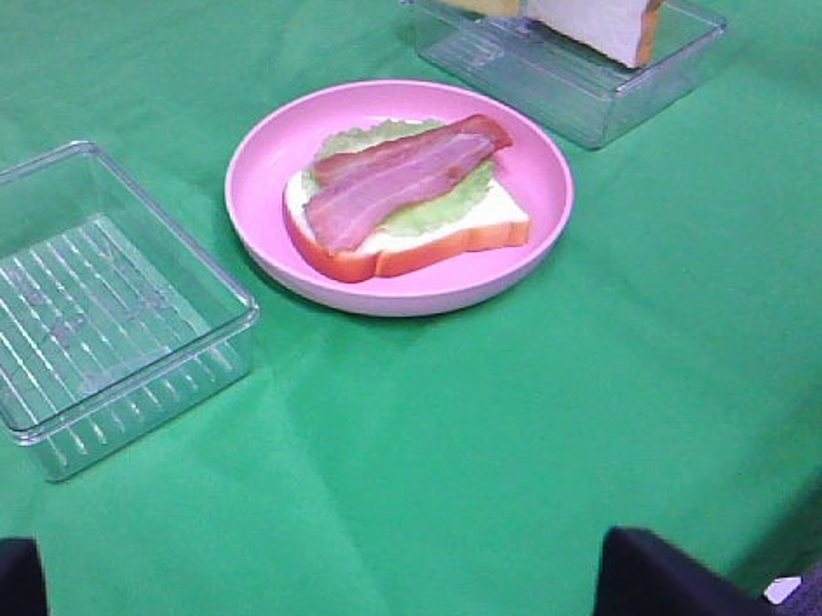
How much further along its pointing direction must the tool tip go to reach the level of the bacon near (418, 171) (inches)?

17.2 in

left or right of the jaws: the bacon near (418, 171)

Right

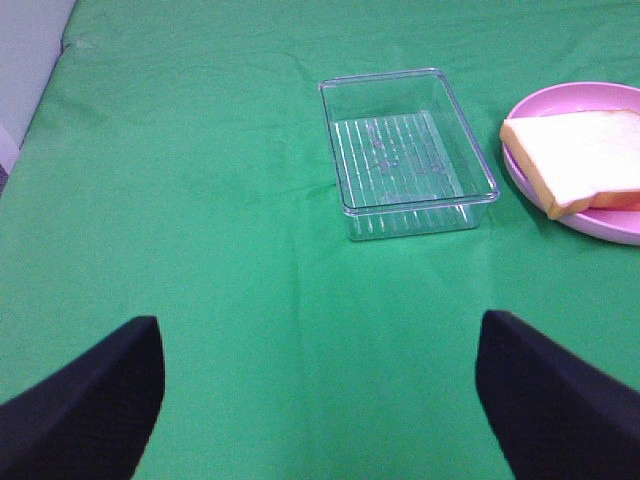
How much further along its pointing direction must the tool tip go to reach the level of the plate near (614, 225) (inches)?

12.0 in

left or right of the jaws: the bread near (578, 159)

Right

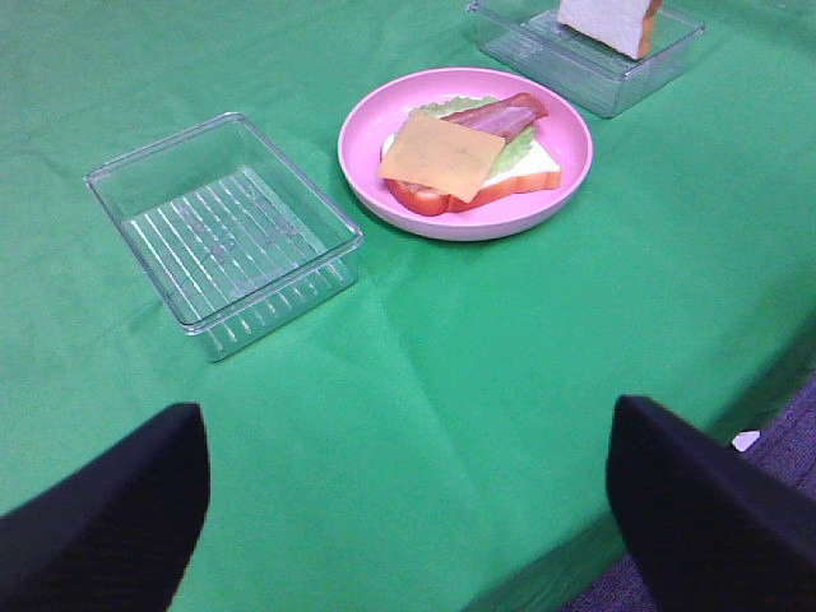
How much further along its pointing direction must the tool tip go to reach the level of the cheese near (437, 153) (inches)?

16.6 in

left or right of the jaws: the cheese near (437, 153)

Right

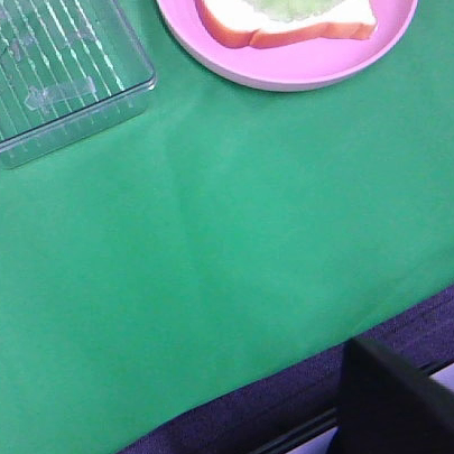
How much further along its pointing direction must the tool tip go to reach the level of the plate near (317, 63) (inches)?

14.0 in

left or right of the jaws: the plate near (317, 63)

Right

